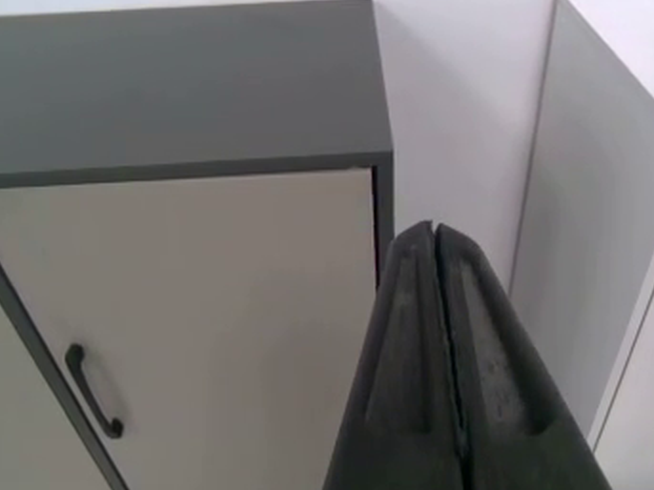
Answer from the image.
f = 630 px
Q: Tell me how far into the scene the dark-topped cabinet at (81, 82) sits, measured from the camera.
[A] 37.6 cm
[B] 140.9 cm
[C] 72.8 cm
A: [A]
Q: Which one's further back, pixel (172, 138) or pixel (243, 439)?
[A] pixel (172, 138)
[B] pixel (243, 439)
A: [B]
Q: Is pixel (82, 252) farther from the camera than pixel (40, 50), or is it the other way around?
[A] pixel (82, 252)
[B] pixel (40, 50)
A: [B]
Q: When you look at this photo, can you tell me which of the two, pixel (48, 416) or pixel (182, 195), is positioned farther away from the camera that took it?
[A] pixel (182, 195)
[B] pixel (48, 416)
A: [B]
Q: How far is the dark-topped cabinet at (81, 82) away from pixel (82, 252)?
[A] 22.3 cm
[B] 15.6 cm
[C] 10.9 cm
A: [C]
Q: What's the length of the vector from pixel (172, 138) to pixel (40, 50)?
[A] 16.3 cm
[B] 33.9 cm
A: [A]
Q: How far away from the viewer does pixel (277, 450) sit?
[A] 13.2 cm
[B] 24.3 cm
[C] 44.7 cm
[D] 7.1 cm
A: [C]
